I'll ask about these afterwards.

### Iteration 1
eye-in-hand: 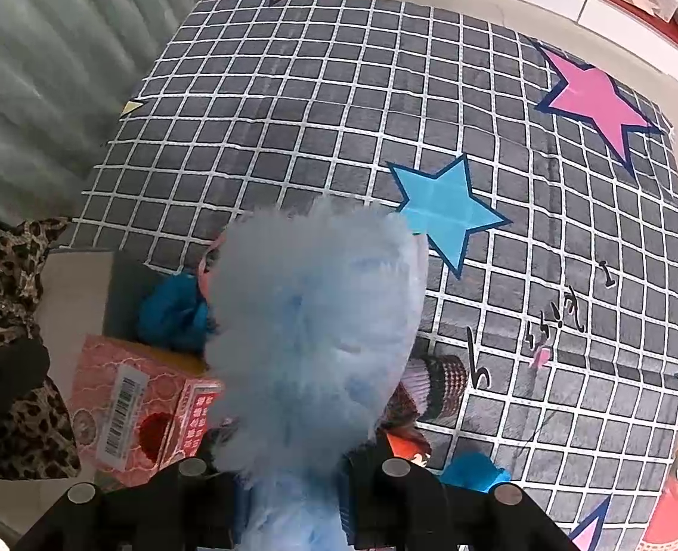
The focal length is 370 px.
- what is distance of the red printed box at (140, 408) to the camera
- 0.170 meters
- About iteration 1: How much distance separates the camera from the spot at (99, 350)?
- 0.181 meters

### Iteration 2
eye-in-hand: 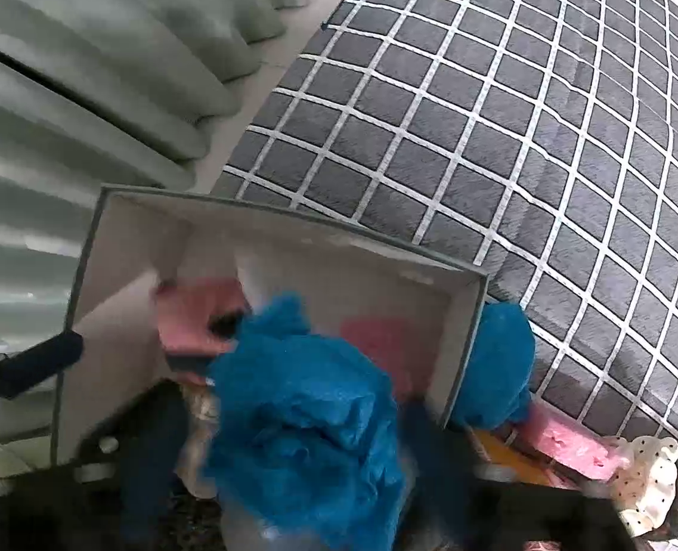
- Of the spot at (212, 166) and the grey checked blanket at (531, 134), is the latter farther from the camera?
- no
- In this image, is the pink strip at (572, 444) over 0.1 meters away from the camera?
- yes
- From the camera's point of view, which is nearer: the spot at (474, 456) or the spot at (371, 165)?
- the spot at (474, 456)

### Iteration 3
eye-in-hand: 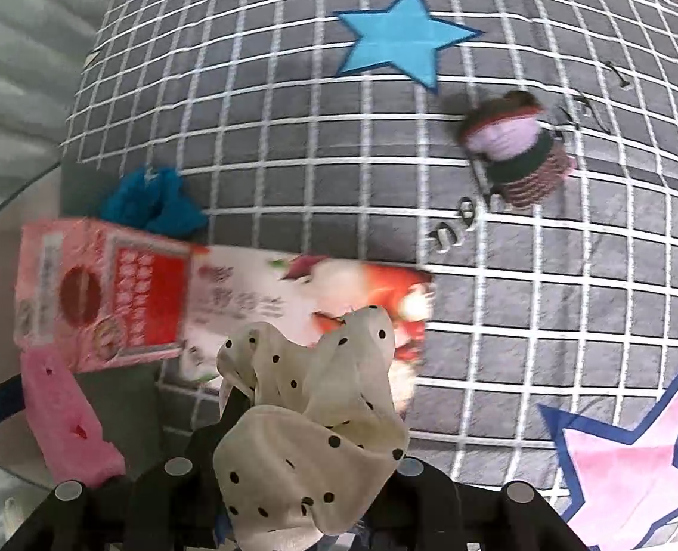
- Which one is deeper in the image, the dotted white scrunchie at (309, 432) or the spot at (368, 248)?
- the spot at (368, 248)
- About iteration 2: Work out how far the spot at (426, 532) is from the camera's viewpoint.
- 0.122 meters
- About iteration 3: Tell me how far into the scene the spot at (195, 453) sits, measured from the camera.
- 0.083 meters
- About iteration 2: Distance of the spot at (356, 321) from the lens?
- 0.225 meters
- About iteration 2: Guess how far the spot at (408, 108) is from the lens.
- 0.248 meters
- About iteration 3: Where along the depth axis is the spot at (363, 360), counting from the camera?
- 0.096 meters
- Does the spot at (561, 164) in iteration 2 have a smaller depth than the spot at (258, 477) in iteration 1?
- no
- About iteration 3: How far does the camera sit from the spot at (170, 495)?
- 0.064 meters
